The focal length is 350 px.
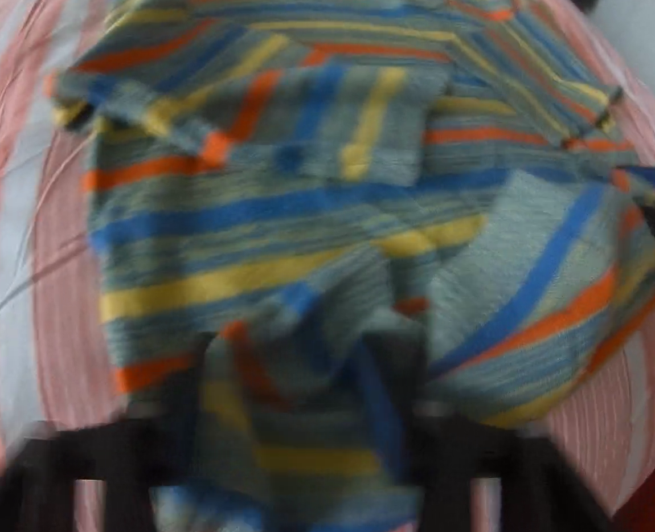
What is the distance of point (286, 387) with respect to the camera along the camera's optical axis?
0.115 m

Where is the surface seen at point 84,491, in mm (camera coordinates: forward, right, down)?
(91, -91, 91)

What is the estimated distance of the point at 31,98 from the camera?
142mm

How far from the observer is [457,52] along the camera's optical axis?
210 millimetres

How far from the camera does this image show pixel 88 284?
4.68 inches

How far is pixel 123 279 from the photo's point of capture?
0.112 meters

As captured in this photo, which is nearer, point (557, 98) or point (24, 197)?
point (24, 197)

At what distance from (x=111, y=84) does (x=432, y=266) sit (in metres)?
0.164

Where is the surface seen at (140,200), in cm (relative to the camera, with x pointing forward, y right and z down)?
(12.3, -7.4, -2.6)

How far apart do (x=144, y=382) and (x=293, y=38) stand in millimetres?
200

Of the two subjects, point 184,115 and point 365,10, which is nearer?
point 184,115

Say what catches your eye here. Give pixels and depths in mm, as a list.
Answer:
- small striped shirt [288, 216]: 136 mm

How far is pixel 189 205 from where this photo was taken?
13.0 cm

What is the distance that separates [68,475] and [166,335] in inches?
2.50

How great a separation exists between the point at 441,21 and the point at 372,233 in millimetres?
221

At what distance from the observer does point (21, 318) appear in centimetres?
10.8

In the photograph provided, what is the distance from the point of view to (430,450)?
0.231 ft

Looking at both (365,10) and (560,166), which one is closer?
(560,166)
